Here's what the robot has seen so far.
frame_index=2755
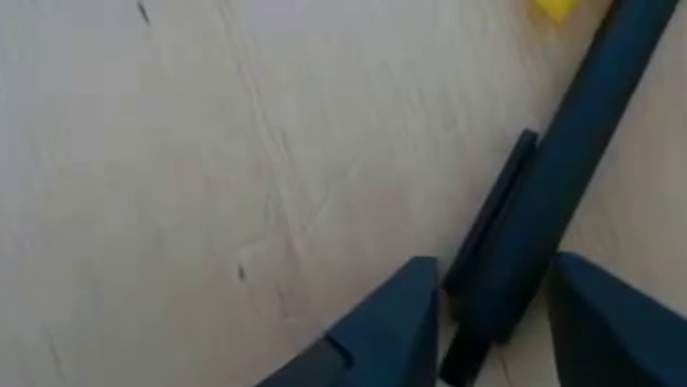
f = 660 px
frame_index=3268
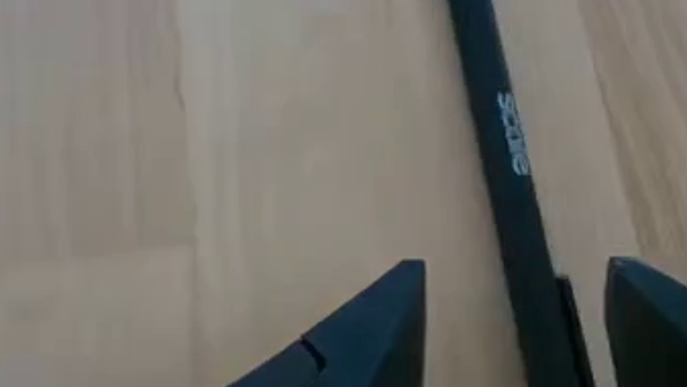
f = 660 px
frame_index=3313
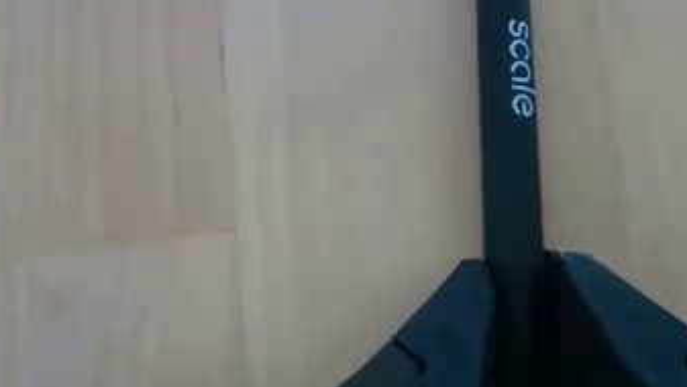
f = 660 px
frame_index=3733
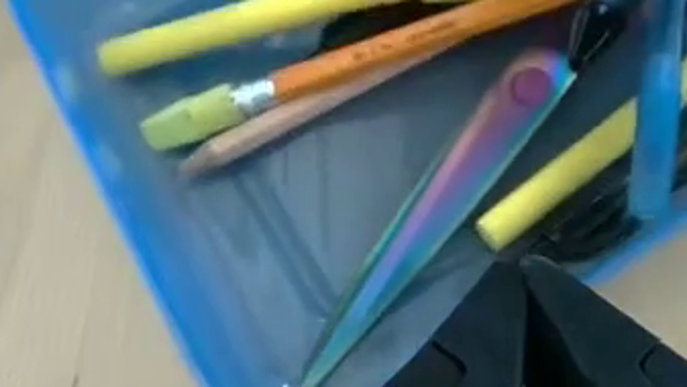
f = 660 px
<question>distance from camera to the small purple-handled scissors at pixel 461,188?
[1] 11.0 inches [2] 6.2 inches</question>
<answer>[2]</answer>
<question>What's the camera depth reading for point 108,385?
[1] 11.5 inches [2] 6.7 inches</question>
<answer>[2]</answer>
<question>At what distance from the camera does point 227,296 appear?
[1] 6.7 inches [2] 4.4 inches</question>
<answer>[1]</answer>
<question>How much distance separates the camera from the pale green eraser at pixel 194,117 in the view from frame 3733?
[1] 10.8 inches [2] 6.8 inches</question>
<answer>[2]</answer>
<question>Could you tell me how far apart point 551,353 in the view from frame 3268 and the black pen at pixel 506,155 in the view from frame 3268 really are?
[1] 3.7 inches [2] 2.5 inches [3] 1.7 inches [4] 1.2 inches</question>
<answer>[3]</answer>
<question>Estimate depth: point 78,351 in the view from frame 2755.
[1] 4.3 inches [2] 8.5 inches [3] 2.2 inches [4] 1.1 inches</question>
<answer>[1]</answer>
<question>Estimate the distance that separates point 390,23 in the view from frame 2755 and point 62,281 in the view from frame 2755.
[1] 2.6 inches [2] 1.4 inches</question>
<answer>[1]</answer>
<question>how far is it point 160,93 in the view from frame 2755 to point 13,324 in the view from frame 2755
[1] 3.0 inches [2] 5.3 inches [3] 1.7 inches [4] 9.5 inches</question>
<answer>[3]</answer>
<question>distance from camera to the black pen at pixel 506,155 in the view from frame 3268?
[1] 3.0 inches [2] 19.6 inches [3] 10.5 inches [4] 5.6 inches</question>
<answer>[4]</answer>
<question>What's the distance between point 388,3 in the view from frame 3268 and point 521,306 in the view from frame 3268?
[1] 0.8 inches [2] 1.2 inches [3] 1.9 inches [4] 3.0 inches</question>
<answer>[4]</answer>
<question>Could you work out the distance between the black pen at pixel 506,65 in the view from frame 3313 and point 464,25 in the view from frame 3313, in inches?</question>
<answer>0.5 inches</answer>
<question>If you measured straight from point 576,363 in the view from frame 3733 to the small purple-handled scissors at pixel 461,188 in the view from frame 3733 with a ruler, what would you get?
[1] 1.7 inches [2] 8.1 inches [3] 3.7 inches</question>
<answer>[3]</answer>
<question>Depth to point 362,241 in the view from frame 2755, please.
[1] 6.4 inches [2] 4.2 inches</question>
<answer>[2]</answer>
